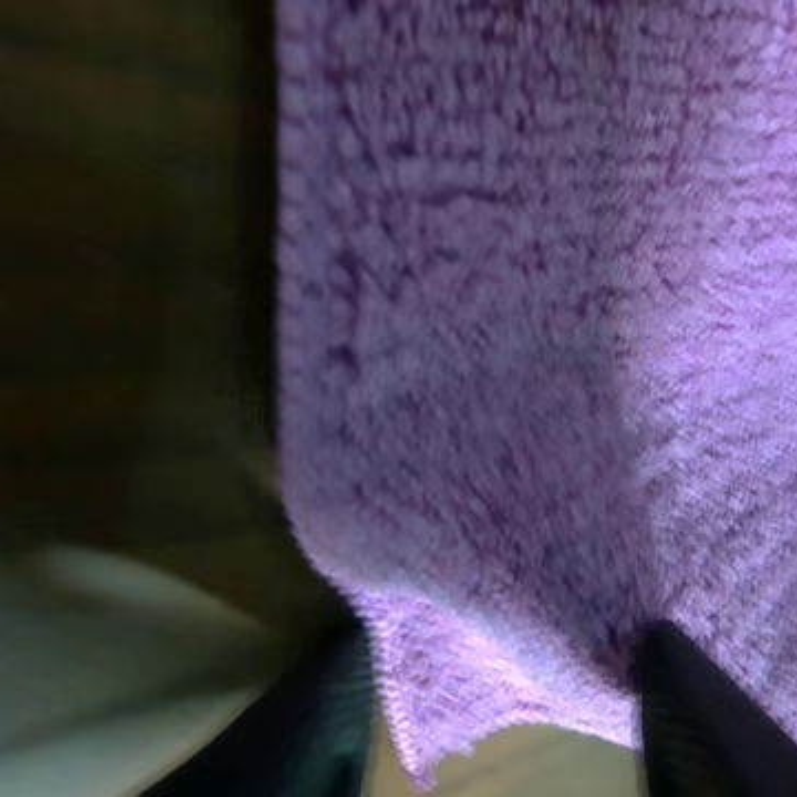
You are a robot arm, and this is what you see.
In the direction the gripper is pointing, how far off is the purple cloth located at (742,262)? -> 2.4 cm ahead.
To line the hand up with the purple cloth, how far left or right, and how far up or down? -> That's 3.4 cm to the right and 4.6 cm up.
